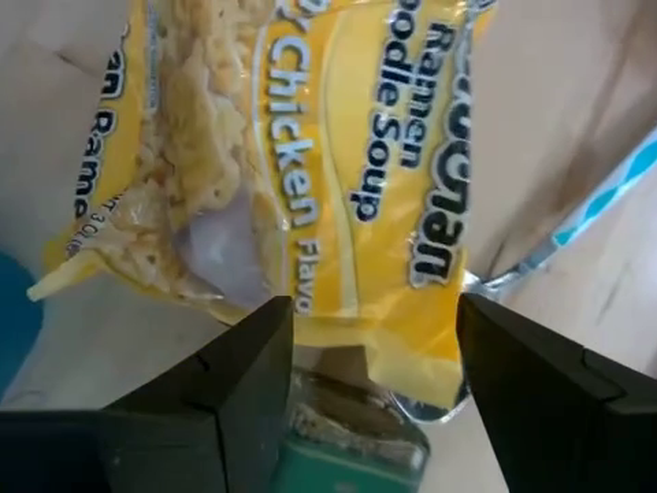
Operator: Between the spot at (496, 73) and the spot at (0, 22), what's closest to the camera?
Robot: the spot at (0, 22)
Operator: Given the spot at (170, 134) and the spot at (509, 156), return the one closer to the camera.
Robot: the spot at (170, 134)
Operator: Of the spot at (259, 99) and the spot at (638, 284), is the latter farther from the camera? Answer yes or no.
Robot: yes
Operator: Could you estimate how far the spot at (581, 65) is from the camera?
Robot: ~17.6 centimeters
